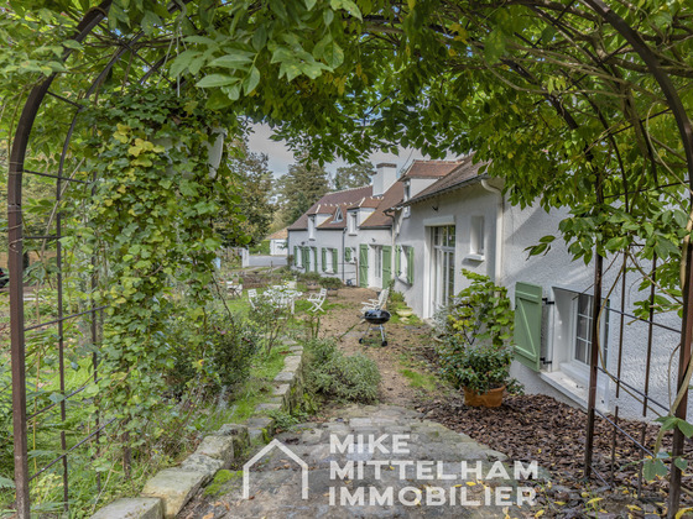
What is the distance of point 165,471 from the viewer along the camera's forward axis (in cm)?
245

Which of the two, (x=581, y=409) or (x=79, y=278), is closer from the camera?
(x=79, y=278)

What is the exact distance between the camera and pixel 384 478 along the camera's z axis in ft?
9.16

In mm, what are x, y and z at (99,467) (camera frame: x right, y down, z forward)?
(-1098, 940, 2045)

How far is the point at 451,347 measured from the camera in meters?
5.59

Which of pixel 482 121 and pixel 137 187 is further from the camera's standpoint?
pixel 482 121

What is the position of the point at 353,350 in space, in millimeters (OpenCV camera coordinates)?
(163, 1722, 8061)

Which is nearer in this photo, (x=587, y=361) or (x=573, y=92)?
(x=573, y=92)

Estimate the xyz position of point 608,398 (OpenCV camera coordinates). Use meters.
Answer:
(2.72, 1.45, 4.14)

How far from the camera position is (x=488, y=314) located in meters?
6.43

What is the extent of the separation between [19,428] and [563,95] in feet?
10.3

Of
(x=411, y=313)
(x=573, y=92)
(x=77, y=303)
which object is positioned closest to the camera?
(x=573, y=92)

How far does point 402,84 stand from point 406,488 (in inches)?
99.4

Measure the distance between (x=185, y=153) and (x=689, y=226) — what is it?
2.28m

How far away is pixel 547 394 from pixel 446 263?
15.5 feet

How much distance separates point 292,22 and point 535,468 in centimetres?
300

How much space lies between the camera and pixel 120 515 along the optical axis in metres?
1.99

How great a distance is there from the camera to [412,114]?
3.47m

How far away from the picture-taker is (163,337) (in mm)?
2281

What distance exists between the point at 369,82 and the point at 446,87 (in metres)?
1.01

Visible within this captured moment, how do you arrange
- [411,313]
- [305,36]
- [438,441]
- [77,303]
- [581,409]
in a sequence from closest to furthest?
1. [305,36]
2. [77,303]
3. [438,441]
4. [581,409]
5. [411,313]

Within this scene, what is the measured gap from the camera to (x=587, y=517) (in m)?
2.06

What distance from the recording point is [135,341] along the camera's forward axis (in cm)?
216
